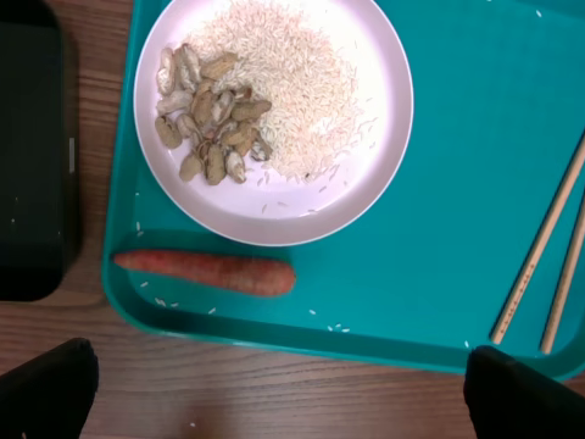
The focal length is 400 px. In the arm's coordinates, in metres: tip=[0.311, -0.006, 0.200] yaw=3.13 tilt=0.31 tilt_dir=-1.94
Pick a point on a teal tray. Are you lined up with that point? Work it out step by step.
Teal tray: at (407, 278)
Going straight down, the gripper lands at: (252, 221)
Offset right in the image ~ 0.125 m
Offset up in the image ~ -0.050 m
Image right, in the arm's axes = (cos(yaw), sin(yaw)) = (cos(3.13), sin(3.13)) = (-1.000, 0.012)
Image up, in the arm's axes = (-sin(yaw), cos(yaw)) = (-0.012, -1.000)
Move = offset right * image right + offset up * image up = 0.125 * (-1.000, 0.012) + (-0.050) * (-0.012, -1.000) = (-0.124, 0.052) m
Target = tip + move = (0.311, -0.006) + (-0.124, 0.052) = (0.187, 0.046) m
Distance to move = sqrt((-0.124)**2 + 0.052**2) = 0.134 m
Lined up (within 0.02 m)? 0.134 >= 0.02, so no
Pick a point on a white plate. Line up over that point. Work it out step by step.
White plate: at (310, 211)
Going straight down, the gripper lands at: (252, 221)
Offset right in the image ~ 0.043 m
Offset up in the image ~ 0.006 m
Image right, in the arm's axes = (cos(yaw), sin(yaw)) = (cos(3.13), sin(3.13)) = (-1.000, 0.012)
Image up, in the arm's axes = (-sin(yaw), cos(yaw)) = (-0.012, -1.000)
Move = offset right * image right + offset up * image up = 0.043 * (-1.000, 0.012) + 0.006 * (-0.012, -1.000) = (-0.043, -0.005) m
Target = tip + move = (0.311, -0.006) + (-0.043, -0.005) = (0.268, -0.011) m
Distance to move = sqrt((-0.043)**2 + (-0.005)**2) = 0.043 m
Lined up before the move (within 0.02 m)? 0.043 >= 0.02, so no
